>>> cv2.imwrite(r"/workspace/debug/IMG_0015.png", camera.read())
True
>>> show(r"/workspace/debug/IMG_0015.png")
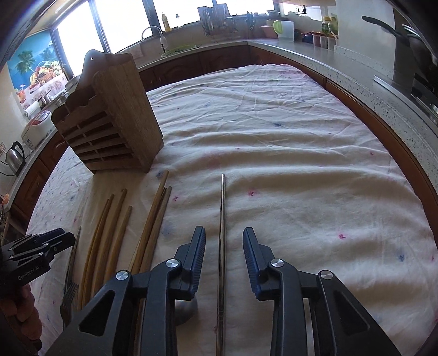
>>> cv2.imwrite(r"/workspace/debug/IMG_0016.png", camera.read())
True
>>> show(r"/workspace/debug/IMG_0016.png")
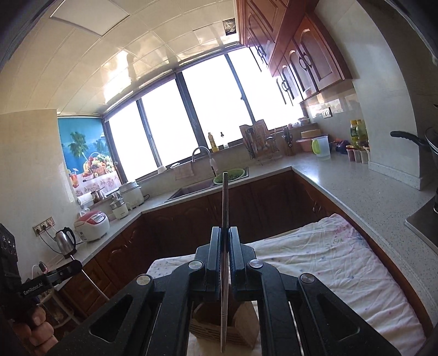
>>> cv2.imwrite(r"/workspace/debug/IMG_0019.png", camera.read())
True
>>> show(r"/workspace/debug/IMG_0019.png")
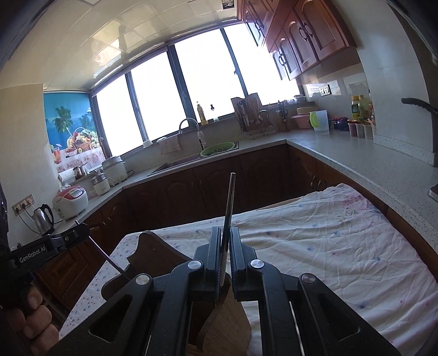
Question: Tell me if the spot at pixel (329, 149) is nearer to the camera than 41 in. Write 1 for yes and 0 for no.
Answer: 1

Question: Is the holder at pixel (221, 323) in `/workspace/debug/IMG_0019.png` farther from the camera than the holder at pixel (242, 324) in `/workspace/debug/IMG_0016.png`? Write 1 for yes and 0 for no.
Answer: 0

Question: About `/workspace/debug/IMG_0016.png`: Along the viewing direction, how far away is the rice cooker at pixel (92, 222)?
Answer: 39.5 in.

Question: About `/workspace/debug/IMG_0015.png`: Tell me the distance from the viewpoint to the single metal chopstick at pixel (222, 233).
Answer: 5.3 in.

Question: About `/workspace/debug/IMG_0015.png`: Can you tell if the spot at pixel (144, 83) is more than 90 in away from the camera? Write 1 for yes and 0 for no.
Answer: 0

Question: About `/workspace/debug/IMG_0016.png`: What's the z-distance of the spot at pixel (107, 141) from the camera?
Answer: 81.0 in.

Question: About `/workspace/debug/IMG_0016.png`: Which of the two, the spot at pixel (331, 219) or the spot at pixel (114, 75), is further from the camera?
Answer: The spot at pixel (114, 75).

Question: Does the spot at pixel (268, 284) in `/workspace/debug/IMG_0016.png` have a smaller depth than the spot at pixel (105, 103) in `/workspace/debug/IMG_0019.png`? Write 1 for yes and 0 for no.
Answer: 1

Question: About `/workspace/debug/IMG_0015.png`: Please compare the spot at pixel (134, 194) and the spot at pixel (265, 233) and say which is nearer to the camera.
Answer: The spot at pixel (265, 233).

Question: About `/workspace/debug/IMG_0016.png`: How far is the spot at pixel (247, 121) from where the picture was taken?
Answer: 73.3 in.

